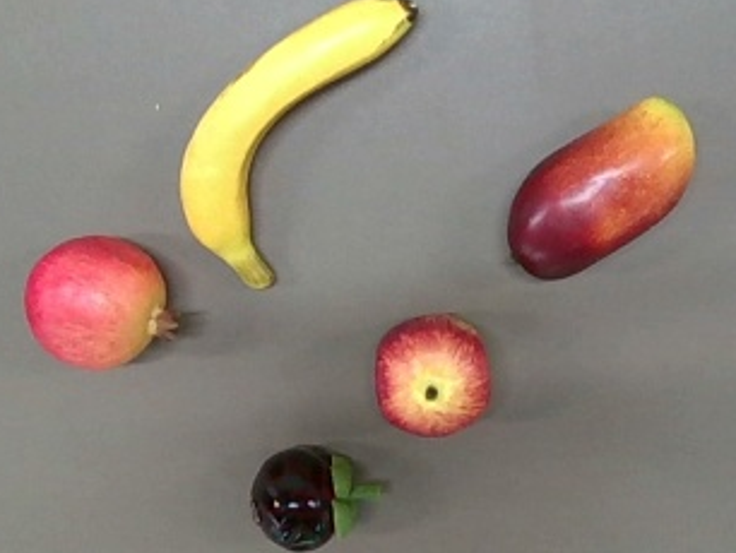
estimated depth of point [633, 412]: 57.5 centimetres.
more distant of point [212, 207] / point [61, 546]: Point [61, 546].
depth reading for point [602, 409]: 57.7 centimetres.
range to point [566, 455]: 58.5 centimetres.
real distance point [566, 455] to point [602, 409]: 3.7 centimetres.
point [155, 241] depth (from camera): 57.9 centimetres.
